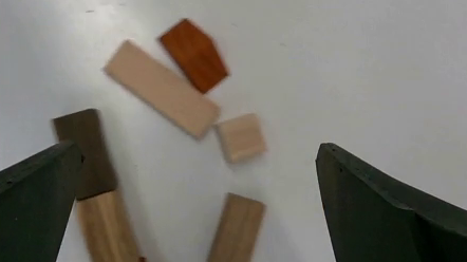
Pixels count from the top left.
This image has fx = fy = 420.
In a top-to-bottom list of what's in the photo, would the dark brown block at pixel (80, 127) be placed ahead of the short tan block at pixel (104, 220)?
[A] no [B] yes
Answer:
B
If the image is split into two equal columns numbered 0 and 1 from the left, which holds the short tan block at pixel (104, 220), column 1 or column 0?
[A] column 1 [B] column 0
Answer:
B
